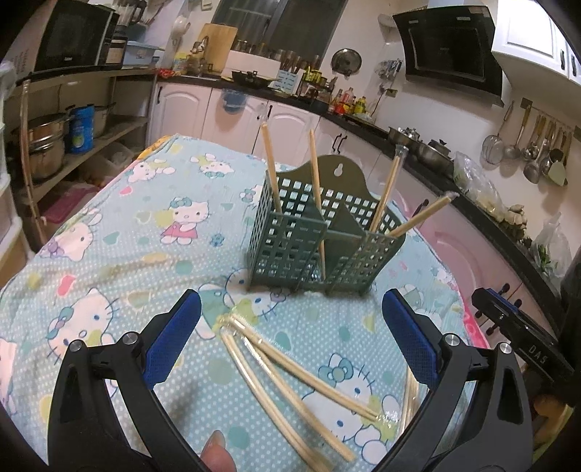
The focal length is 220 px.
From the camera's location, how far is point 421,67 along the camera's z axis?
3.473ft

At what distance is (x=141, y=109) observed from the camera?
114.3 centimetres

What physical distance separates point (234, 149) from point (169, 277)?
1.510m

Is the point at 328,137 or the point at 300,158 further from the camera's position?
the point at 300,158

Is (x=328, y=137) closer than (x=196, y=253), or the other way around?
(x=196, y=253)

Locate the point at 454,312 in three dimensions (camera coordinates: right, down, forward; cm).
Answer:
(32.9, 16.3, 33.9)

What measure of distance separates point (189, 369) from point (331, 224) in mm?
247

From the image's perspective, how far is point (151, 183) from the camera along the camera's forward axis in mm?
352

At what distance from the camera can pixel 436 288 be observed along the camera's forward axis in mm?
376

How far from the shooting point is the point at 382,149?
2.857ft

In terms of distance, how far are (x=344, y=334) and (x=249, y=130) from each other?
154.0cm

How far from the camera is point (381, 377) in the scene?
20.4 centimetres

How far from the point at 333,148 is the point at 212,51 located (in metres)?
1.398

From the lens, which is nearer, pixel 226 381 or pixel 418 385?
pixel 226 381

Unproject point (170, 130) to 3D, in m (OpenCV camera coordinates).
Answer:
(-0.861, -0.730, 1.326)

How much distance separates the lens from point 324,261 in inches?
11.01

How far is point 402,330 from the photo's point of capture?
83 mm
